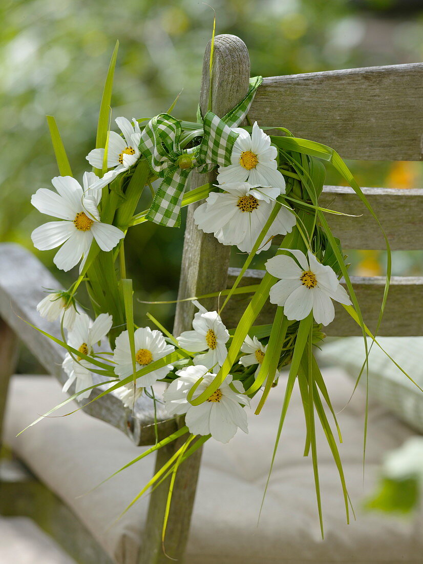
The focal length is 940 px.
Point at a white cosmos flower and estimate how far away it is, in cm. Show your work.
Location: (242, 215)
Edges: (193, 214), (295, 218)
Apparent size = √((295 − 193)² + (218 − 214)²) = 102 px
True size ≈ 7.7 cm
Depth = focal length × true size / apparent size = 940 × 7.7 / 102 = 71.0 cm
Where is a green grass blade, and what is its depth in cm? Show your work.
Location: (289, 388)
Edges: (258, 517), (311, 314)
Apparent size = √((311 − 258)² + (517 − 314)²) = 210 px
True size ≈ 16.0 cm
Depth = focal length × true size / apparent size = 940 × 16.0 / 210 = 71.6 cm
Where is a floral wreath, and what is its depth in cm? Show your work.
Location: (234, 218)
Edges: (116, 48), (319, 512)
Apparent size = √((319 − 116)² + (512 − 48)²) = 506 px
True size ≈ 39.9 cm
Depth = focal length × true size / apparent size = 940 × 39.9 / 506 = 74.1 cm
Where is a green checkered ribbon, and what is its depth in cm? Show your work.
Location: (191, 158)
Edges: (147, 218), (257, 77)
Apparent size = √((257 − 147)² + (218 − 77)²) = 179 px
True size ≈ 14.0 cm
Depth = focal length × true size / apparent size = 940 × 14.0 / 179 = 73.5 cm
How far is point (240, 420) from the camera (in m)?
0.747
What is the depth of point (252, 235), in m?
0.720
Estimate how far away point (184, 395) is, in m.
0.757
